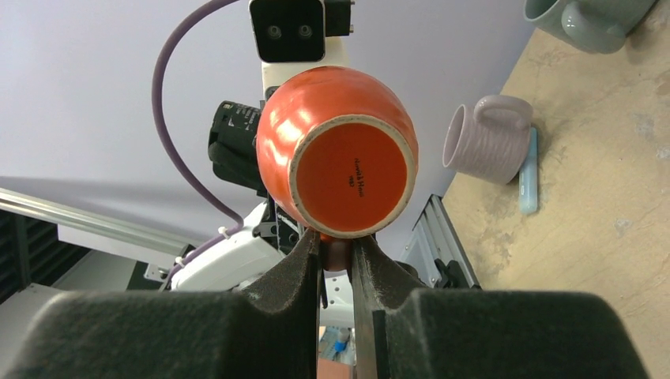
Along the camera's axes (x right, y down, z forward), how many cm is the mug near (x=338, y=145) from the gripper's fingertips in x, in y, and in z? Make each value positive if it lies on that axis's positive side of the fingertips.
[0.1, -3.0, -5.0]
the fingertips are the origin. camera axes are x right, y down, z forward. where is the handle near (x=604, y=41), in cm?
[25.8, -16.5, 18.1]
